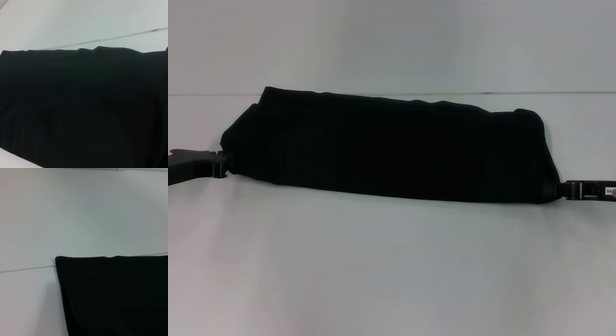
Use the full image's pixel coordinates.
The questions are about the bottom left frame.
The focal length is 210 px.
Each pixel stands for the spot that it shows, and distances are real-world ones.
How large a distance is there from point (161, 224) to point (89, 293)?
1.068 ft

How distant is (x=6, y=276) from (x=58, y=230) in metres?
0.165

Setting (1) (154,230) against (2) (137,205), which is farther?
(2) (137,205)

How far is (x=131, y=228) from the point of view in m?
0.497

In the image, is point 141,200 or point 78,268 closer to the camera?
point 78,268

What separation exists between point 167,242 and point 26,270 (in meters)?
0.309

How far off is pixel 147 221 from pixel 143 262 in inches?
7.30

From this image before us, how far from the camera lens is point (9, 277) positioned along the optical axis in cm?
30.6

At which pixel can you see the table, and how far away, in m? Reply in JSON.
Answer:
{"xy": [16, 220], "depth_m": 0.443}

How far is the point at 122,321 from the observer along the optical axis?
277 millimetres

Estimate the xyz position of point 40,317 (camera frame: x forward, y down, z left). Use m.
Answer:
(0.261, 0.080, 0.054)

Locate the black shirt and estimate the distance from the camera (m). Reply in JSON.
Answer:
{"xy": [121, 294], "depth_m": 0.315}

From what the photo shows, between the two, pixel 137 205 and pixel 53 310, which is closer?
pixel 53 310

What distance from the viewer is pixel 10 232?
40.4 centimetres

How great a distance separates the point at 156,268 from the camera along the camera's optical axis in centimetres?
38.5

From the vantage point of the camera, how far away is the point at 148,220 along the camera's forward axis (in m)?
0.547

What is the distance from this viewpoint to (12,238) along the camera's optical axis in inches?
15.32

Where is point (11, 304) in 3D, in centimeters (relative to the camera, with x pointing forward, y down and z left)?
(26.9, 6.7, 9.2)

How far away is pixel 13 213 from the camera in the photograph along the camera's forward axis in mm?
466
